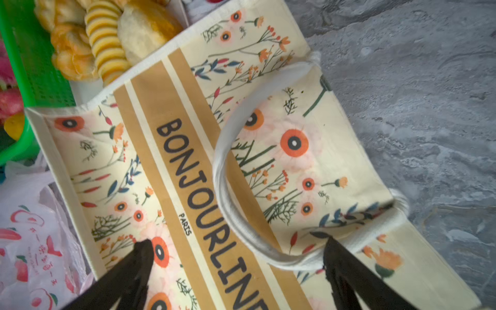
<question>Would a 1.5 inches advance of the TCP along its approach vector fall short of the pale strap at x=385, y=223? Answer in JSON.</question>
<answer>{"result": true}</answer>
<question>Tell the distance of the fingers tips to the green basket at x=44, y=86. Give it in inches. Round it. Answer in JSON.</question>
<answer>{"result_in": 16}</answer>
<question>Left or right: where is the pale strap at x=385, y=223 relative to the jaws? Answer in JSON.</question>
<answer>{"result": "right"}</answer>
